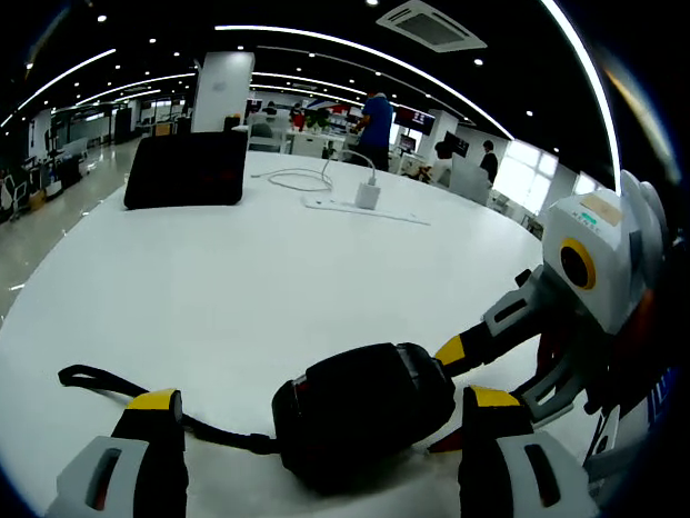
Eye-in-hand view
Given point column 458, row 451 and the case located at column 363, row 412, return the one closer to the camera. The case located at column 363, row 412
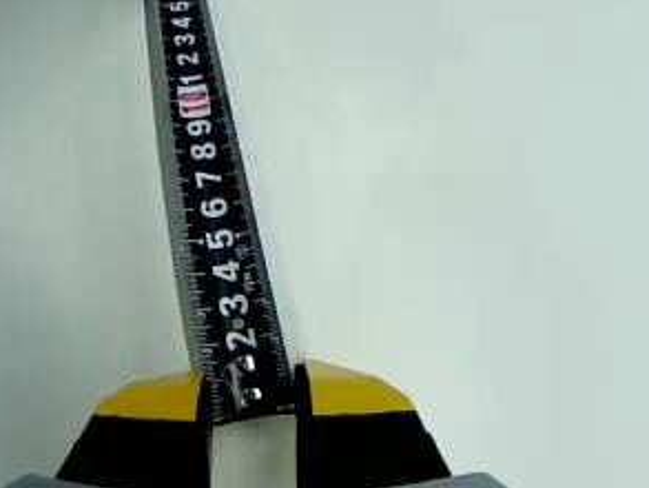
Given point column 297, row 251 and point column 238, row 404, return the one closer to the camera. Point column 238, row 404
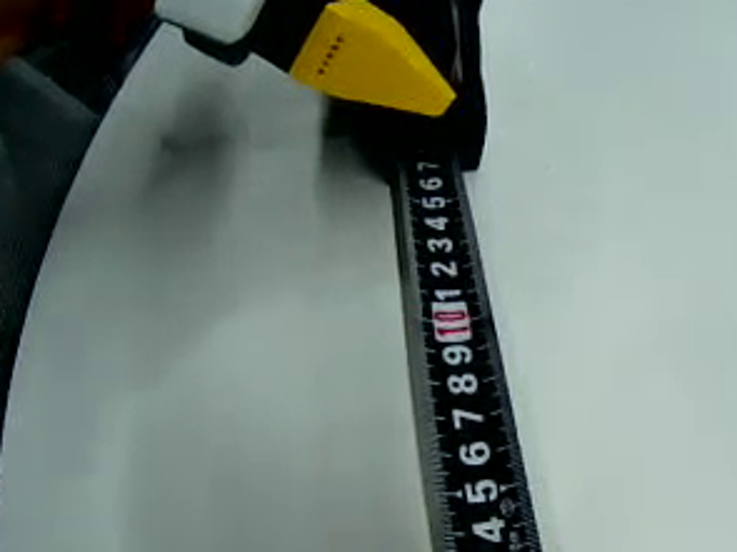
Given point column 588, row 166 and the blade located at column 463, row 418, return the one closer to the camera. The blade located at column 463, row 418
